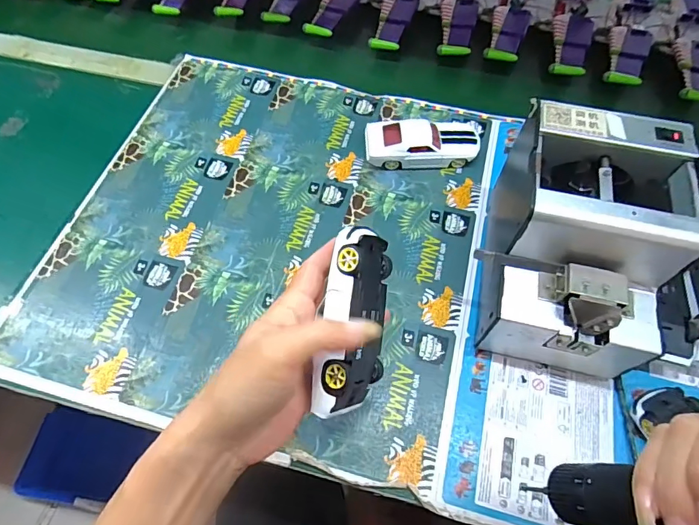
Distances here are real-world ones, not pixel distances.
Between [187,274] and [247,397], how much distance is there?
24.1 cm

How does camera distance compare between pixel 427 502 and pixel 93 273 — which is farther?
pixel 93 273

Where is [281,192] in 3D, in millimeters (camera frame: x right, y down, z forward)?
(-78, -80, 497)

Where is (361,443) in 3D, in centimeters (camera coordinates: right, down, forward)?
(1.0, 15.3, 37.0)

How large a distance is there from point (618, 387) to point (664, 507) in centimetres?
23.4

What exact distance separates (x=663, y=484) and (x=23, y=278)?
1.766 feet

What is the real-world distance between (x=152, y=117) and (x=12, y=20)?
1.298ft

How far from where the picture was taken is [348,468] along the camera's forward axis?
36.0cm

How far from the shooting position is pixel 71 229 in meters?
0.471

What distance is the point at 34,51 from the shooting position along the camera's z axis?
2.001 ft

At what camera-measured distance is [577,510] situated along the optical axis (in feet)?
0.783

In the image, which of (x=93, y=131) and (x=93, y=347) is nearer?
(x=93, y=347)

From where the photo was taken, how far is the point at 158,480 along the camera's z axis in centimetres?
25.4

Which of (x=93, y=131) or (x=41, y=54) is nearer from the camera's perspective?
(x=93, y=131)

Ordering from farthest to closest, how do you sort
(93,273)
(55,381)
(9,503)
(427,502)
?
(9,503)
(93,273)
(55,381)
(427,502)

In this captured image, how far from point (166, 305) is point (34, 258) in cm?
15.5

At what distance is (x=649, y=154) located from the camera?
0.352 metres

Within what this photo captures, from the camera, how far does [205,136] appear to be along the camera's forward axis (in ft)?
1.762

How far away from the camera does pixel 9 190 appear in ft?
1.617

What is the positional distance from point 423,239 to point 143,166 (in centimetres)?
33.6

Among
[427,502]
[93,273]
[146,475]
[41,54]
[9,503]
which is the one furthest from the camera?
[9,503]

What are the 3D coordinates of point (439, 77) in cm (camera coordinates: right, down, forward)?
(13.5, -27.7, 65.4)

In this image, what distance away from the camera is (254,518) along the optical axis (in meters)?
0.529
